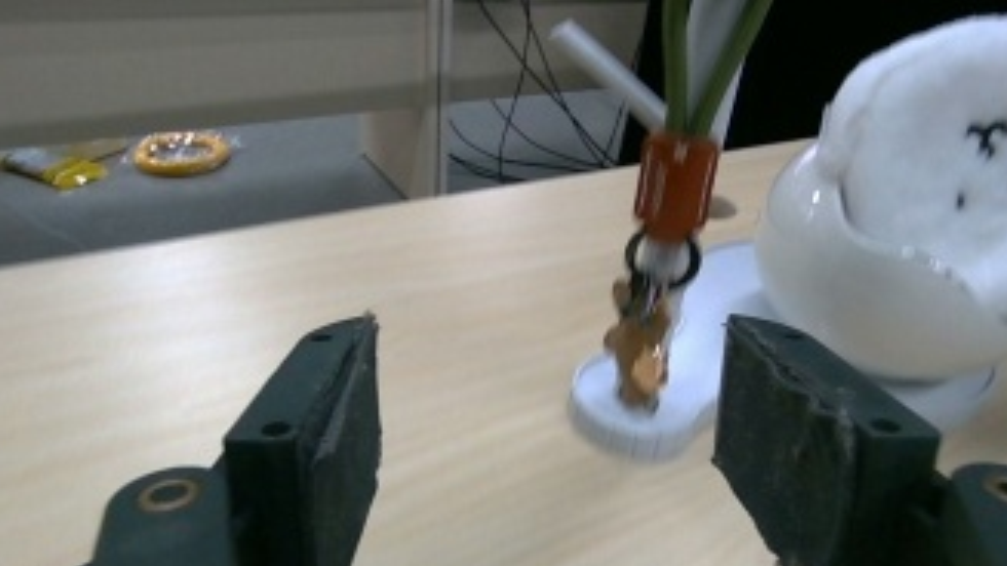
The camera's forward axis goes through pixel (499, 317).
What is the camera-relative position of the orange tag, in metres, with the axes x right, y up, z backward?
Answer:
0.061, 0.052, -0.226
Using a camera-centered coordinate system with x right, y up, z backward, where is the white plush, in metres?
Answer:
0.210, 0.076, -0.285
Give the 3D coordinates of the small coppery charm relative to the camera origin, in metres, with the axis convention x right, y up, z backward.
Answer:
0.055, -0.008, -0.267
